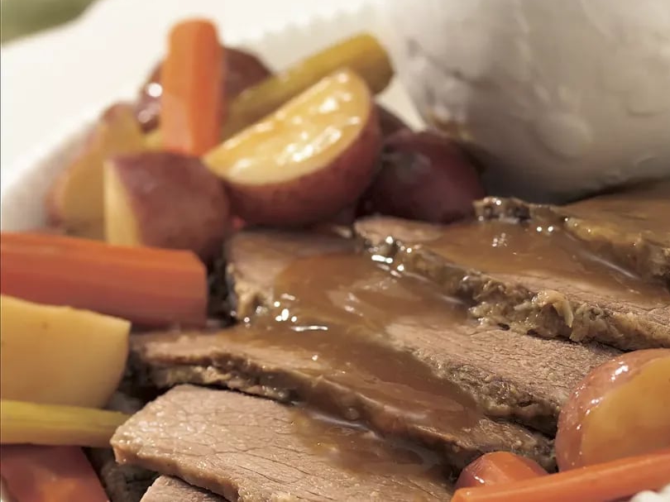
Along the viewing direction, how far away is the red potato half at (648, 407)? Answer: Around 32.2 centimetres.
If I'm looking through this camera, how far away is the beef slice with gravy at (594, 285)? Answer: I'd estimate 37.4 centimetres.
